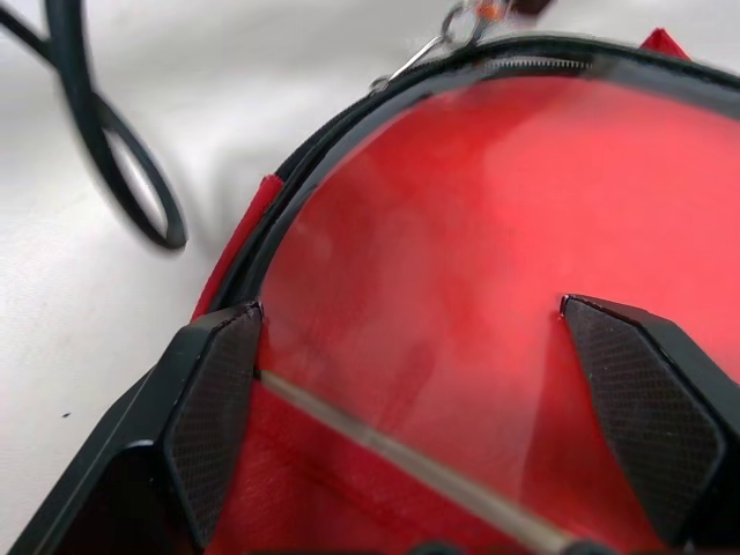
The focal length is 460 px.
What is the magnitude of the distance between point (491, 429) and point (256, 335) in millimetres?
52

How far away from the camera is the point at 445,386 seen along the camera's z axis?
0.095 m

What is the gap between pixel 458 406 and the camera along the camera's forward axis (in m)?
0.093

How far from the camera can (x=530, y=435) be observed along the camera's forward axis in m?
0.090

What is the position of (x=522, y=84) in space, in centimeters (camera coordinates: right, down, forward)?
(4.9, -5.9, 14.0)

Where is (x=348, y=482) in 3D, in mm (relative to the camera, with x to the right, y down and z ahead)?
(-3, 39, 85)

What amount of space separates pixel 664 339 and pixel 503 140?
76 millimetres

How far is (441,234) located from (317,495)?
65 mm

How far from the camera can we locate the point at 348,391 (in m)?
0.095

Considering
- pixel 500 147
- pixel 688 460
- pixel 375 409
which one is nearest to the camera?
pixel 688 460

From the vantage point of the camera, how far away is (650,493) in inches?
2.64

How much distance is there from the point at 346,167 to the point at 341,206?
0.013 m

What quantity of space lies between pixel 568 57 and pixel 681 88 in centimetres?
3.6

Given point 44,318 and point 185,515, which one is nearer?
point 185,515

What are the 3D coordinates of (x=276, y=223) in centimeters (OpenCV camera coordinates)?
(-2.1, -1.3, 11.1)

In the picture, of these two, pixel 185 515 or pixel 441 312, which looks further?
pixel 441 312

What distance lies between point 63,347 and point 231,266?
5.6 centimetres

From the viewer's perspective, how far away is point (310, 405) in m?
0.092

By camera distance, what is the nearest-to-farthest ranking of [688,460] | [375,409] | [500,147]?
[688,460], [375,409], [500,147]

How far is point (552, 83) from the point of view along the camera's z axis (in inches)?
5.56

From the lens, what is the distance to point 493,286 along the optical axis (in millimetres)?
108

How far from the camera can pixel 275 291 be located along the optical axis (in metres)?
0.105

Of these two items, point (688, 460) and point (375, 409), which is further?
point (375, 409)
